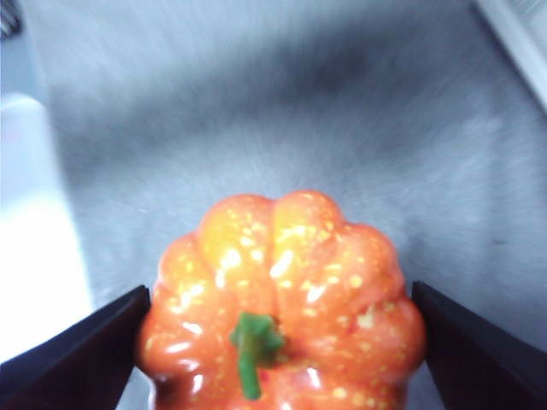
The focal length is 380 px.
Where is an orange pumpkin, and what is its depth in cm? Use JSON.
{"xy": [302, 284], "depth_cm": 9.2}
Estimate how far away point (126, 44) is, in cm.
30.9
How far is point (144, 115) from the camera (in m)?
0.290
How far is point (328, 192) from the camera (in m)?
0.260
